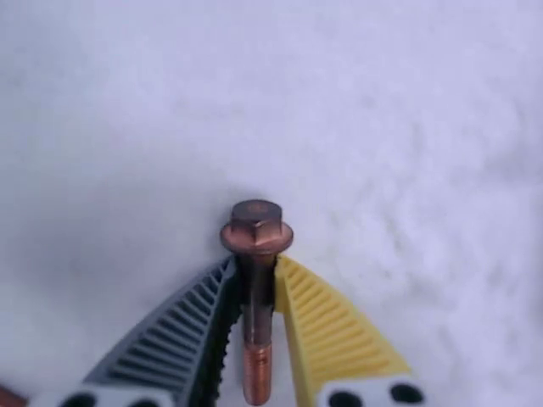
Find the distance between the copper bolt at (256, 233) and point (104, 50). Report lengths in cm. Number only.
7.1
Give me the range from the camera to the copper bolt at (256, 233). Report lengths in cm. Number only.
11.0
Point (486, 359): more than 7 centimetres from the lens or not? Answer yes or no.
yes
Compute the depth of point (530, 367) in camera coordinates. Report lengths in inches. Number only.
6.2
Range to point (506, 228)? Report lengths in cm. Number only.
13.9
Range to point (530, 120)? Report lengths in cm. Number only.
12.7
